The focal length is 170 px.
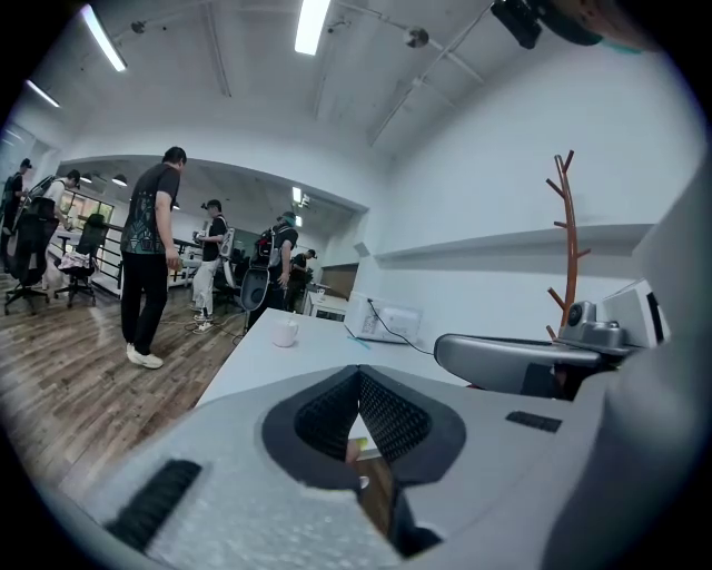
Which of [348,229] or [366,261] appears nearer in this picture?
[366,261]

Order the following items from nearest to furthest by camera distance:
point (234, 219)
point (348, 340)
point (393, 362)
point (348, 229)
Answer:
1. point (393, 362)
2. point (348, 340)
3. point (348, 229)
4. point (234, 219)

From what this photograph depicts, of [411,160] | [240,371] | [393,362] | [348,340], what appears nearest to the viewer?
[240,371]

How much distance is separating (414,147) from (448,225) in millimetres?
1534

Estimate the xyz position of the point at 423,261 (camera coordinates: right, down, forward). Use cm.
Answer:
(62.0, -21.4, 147.7)

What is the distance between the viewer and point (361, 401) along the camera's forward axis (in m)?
0.10

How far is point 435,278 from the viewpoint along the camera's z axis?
1.29 metres

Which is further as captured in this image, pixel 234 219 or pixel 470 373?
pixel 234 219

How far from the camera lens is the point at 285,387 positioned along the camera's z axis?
0.08 m

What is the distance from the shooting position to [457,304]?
1.04m

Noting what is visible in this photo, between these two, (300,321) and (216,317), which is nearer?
(300,321)

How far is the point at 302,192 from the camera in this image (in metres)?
3.66

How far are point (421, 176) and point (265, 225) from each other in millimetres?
5809

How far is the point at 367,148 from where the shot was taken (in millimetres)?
2164

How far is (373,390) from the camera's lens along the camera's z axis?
91mm

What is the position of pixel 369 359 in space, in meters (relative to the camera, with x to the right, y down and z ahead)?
(0.063, 0.339, 0.721)

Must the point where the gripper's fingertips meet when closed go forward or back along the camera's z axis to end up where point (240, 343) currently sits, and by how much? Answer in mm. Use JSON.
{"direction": "forward", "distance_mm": 412}

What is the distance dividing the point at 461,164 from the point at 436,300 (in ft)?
3.71

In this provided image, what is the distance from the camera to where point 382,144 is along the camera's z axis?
6.962ft

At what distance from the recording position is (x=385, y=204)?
86.71 inches

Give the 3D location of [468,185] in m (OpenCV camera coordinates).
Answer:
(0.813, -0.713, 0.972)

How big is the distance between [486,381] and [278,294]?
6.166ft

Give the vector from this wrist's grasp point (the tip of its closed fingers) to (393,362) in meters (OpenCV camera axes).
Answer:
(0.167, 0.314, 0.627)

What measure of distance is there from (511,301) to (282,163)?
2.70 metres

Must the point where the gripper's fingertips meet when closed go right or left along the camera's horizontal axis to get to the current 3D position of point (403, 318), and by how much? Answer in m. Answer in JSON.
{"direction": "right", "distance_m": 0.275}

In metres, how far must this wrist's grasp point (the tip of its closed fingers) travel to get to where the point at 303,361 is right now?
0.53

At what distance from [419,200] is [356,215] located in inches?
100.97
